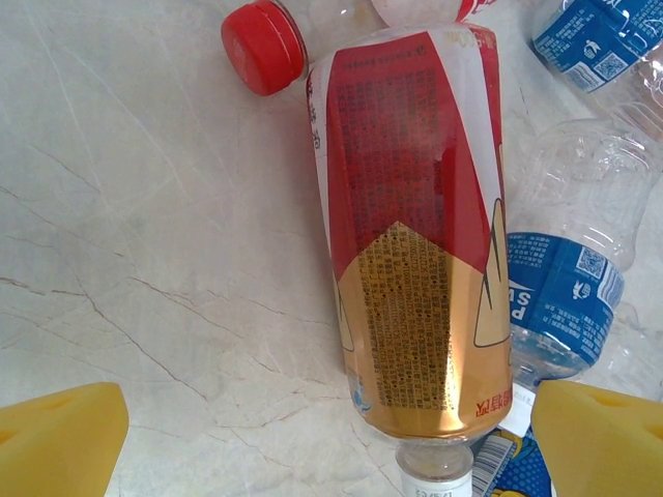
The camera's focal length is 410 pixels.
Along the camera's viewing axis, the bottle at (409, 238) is thirteen centimetres out.
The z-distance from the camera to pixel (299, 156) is eighteen centimetres.
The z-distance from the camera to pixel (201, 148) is sixteen centimetres.
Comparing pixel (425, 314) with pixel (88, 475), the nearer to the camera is pixel (88, 475).
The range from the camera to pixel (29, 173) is thirteen centimetres.
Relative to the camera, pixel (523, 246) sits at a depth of nineteen centimetres.
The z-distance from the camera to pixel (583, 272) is eighteen centimetres.
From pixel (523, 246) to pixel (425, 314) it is nine centimetres.
